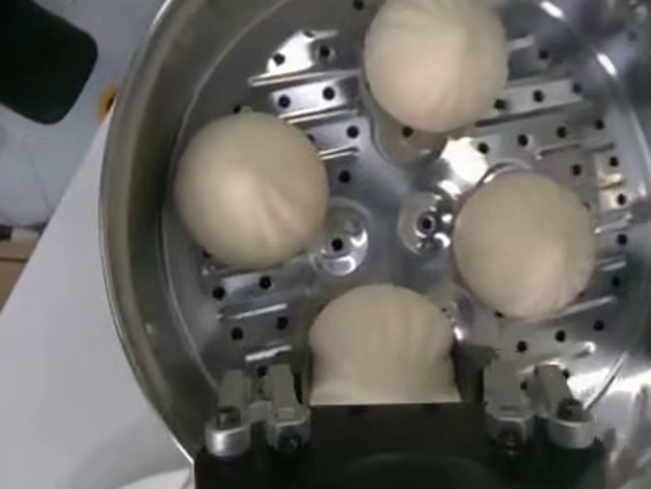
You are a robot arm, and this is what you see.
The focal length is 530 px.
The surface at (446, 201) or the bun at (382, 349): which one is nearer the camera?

The bun at (382, 349)

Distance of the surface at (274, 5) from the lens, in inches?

10.7 in

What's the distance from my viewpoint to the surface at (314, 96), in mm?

283 mm

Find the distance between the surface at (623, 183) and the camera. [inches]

11.2 in

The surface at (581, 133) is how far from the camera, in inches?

11.3 in

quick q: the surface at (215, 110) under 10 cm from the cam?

No

